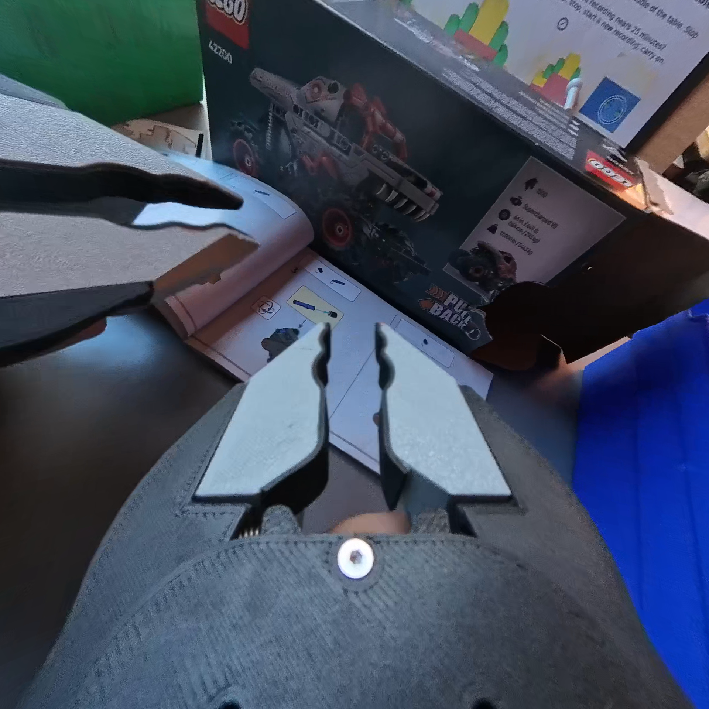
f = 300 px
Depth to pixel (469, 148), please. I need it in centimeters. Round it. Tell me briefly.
About 15cm from the camera.
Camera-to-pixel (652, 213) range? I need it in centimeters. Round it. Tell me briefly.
Roughly 14cm.
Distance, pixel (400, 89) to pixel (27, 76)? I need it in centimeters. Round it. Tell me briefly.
~25cm
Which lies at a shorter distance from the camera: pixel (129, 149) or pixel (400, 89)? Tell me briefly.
Pixel (129, 149), it seems.
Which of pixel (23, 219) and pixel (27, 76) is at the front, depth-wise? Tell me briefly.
Pixel (23, 219) is closer.
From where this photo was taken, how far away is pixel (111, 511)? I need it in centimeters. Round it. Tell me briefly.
Roughly 14cm from the viewpoint.
